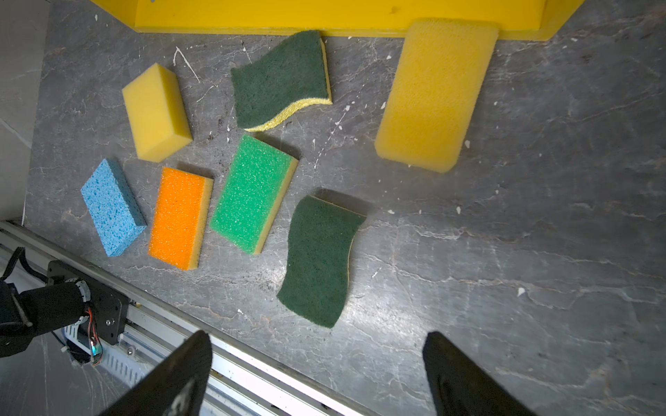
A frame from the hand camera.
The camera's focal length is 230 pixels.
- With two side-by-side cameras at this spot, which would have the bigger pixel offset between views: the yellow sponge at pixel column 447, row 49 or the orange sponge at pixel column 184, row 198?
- The yellow sponge
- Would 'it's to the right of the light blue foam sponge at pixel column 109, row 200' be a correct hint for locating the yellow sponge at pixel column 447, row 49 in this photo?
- Yes
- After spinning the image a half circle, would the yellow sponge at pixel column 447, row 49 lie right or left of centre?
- Left
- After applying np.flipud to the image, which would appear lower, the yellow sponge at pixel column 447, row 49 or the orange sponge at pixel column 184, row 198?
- The yellow sponge
